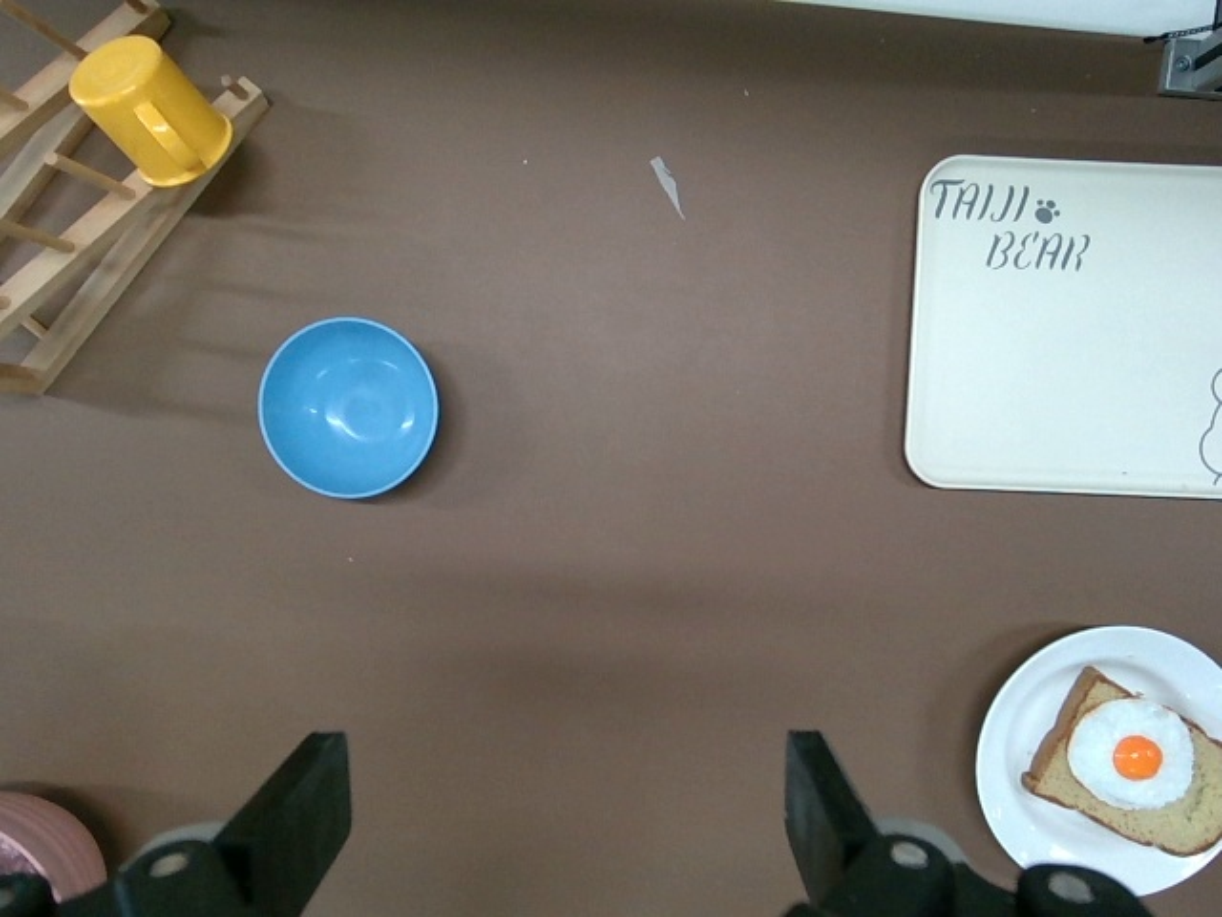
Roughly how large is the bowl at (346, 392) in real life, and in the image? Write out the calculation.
True size ≈ 13.1 cm
Edge pixels: (258, 407), (438, 407)
Apparent size = 438 − 258 = 180 px
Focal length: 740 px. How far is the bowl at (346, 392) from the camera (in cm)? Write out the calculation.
Depth = focal length × true size ÷ apparent size = 740 × 13.1 ÷ 180 = 53.9 cm
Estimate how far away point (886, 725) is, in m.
0.613
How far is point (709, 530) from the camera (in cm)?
60.5
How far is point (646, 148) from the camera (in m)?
0.590
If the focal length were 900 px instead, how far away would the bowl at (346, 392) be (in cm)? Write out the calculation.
Depth = focal length × true size ÷ apparent size = 900 × 13.1 ÷ 180 = 65.5 cm
